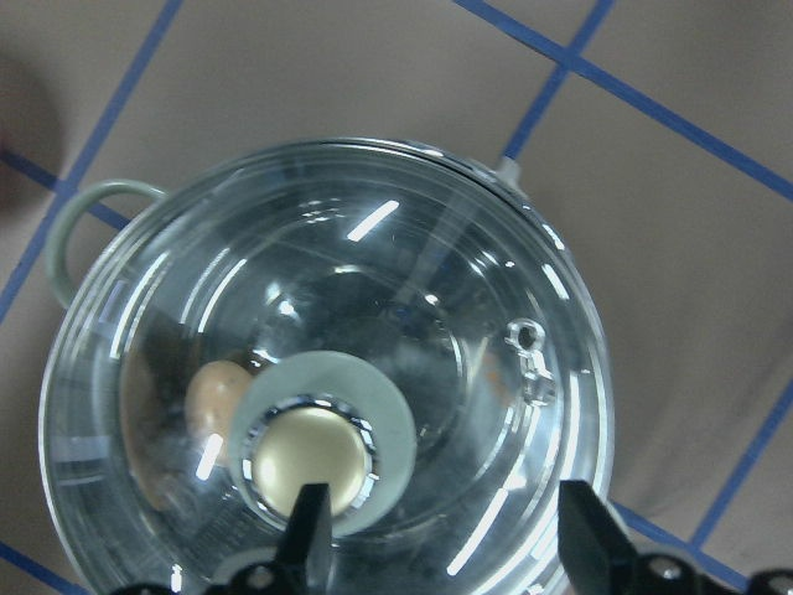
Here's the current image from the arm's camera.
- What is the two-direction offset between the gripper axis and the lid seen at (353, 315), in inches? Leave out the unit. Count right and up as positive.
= -1.5, 1.3
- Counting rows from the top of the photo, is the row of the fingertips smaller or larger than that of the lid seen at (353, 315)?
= larger
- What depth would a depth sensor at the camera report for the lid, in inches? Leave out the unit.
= 12.9
